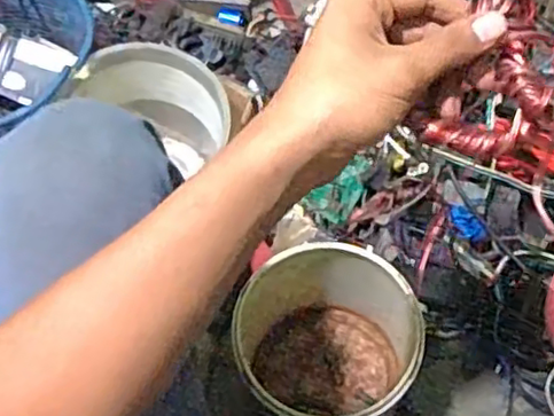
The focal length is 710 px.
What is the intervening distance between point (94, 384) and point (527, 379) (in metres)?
0.611

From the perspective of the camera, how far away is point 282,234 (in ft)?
2.912

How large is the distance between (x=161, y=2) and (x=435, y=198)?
496mm

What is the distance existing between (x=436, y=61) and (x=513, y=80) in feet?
0.139

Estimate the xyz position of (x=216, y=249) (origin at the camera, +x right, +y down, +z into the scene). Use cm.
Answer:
(-3.0, 2.1, 36.0)

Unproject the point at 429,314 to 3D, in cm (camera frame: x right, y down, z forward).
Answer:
(18.4, 12.8, 83.9)

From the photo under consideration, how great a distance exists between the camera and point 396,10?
381mm

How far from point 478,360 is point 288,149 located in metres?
0.562

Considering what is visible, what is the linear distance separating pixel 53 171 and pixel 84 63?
36.4 centimetres

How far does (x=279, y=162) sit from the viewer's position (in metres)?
0.357

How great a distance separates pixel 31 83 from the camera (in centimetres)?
79.0

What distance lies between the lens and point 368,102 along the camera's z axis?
0.353 metres

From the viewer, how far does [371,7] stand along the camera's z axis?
37.3 cm

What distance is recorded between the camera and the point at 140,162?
42.8 centimetres

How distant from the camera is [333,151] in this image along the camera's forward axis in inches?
14.29

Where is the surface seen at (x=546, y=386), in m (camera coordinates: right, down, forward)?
(0.315, 0.209, 0.800)

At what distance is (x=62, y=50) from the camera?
0.799m
